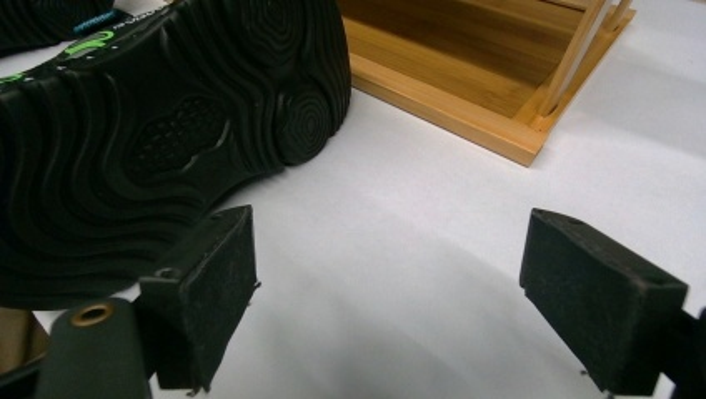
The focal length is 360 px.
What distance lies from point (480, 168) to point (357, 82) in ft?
0.314

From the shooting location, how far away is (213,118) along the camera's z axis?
13.6 cm

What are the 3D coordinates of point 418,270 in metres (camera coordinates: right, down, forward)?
(0.027, 0.029, 0.148)

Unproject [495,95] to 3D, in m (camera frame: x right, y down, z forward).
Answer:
(0.087, -0.063, 0.220)

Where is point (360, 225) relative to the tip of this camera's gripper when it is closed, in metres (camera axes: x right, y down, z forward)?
(-0.005, 0.005, 0.051)

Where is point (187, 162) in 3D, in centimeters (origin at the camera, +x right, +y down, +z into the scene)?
(-6.1, -1.4, 13.4)

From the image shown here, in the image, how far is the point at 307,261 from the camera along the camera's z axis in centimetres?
15.1

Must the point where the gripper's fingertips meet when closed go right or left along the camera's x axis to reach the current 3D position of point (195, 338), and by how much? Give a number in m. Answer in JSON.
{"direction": "left", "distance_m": 0.037}

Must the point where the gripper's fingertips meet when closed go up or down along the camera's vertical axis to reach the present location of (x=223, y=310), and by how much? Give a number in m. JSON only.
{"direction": "down", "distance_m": 0.017}

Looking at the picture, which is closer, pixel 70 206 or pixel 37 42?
pixel 70 206

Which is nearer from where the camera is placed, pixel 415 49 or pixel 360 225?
pixel 360 225

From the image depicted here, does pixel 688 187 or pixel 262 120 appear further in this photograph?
pixel 688 187

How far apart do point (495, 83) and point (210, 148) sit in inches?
7.02

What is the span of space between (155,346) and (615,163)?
0.714ft

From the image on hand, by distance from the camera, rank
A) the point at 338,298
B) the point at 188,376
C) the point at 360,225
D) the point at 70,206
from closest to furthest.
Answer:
the point at 188,376 → the point at 70,206 → the point at 338,298 → the point at 360,225

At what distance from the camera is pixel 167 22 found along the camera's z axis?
0.377ft

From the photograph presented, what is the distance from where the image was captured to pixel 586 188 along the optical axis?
177mm

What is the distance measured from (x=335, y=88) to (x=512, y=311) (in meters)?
0.130

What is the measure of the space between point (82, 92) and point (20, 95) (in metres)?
0.013

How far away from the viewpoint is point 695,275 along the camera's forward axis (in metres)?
0.146

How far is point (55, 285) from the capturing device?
0.117m

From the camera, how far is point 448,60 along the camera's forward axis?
24.6cm

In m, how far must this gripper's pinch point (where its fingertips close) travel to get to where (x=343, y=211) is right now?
0.057

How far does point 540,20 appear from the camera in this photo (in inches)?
11.35

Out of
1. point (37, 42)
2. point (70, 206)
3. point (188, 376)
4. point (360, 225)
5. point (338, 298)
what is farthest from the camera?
point (37, 42)

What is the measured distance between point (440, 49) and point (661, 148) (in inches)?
5.75

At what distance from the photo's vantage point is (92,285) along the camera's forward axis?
12.6cm
